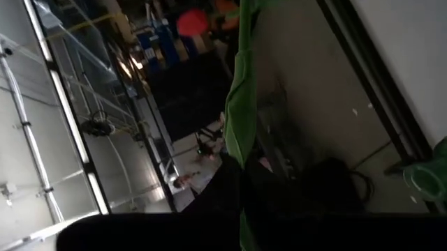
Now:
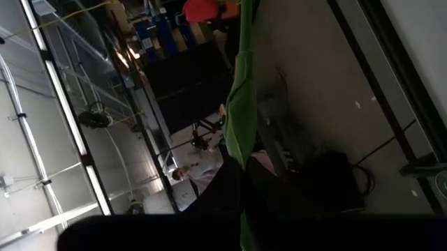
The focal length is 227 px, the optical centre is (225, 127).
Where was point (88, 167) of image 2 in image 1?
[90, 175]
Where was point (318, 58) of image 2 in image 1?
[315, 67]
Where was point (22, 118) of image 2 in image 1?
[27, 127]
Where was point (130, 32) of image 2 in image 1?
[134, 43]
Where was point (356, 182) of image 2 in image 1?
[356, 189]
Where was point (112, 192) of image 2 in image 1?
[113, 200]
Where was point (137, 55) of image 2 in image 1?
[140, 65]
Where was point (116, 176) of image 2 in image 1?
[117, 184]
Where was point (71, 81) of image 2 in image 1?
[75, 90]
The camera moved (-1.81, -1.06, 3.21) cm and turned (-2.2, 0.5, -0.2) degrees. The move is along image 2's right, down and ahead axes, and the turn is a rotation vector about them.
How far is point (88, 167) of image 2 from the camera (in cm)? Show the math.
Match in image 1: (90, 175)
Lens distortion: small
Corrected for the turn = (90, 175) rotated by (2.2, -0.5, 0.2) degrees = (88, 166)
Disparity in y = 166 - 167 = -1 px, too small to triangulate
Depth by eye ~ 268.1 cm
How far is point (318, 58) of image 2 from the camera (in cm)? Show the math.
Match in image 1: (315, 67)
Lens distortion: small
Corrected for the turn = (315, 67) rotated by (2.2, -0.5, 0.2) degrees = (314, 58)
Disparity in x = 314 - 318 = -4 px, too small to triangulate
Depth by eye ~ 203.5 cm
